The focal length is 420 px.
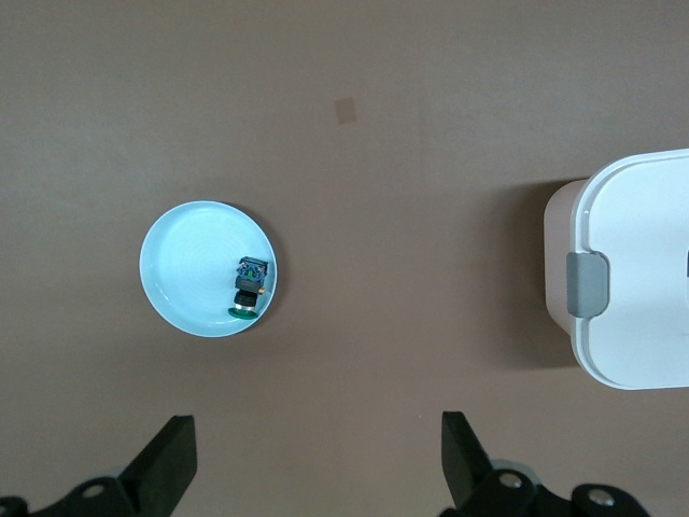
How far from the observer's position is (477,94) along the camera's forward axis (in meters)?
0.521

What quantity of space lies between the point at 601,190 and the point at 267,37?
421 millimetres

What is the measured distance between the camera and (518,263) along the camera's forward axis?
55.6cm

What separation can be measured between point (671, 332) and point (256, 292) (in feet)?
1.500

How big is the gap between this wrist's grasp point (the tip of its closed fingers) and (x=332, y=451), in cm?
49.7

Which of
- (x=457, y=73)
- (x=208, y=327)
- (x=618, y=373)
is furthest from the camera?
(x=208, y=327)

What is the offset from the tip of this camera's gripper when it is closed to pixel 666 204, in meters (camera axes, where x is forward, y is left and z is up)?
(0.223, -0.310, 0.118)

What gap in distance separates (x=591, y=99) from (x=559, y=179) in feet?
0.339

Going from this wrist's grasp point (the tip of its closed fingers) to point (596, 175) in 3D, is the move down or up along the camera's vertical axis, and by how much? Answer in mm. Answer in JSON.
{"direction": "up", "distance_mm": 147}

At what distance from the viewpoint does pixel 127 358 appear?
1.965 feet

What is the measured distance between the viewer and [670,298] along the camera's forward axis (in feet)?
1.311

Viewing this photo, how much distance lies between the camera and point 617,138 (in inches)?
20.63

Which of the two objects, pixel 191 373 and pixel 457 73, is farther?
pixel 191 373

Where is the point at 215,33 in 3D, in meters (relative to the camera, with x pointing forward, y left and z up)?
(0.520, 0.166, 0.288)

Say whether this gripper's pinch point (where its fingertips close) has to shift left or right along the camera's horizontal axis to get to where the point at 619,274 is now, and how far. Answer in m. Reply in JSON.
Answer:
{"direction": "right", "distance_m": 0.272}

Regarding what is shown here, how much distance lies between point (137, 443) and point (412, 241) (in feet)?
1.659

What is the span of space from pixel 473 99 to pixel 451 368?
0.359m

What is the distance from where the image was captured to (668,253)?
1.291ft

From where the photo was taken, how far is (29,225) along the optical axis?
0.570m

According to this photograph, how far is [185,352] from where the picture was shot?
0.594 meters

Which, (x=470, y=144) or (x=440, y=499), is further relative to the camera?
(x=440, y=499)

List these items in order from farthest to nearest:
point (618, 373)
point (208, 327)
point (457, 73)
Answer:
point (208, 327)
point (457, 73)
point (618, 373)

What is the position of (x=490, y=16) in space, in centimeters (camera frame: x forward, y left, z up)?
(50.6, -17.4, 30.1)

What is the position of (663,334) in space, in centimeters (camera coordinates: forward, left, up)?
(40.6, -31.0, -7.0)

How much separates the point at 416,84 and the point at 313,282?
0.287 meters

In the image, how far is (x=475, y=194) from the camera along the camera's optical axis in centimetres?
54.2
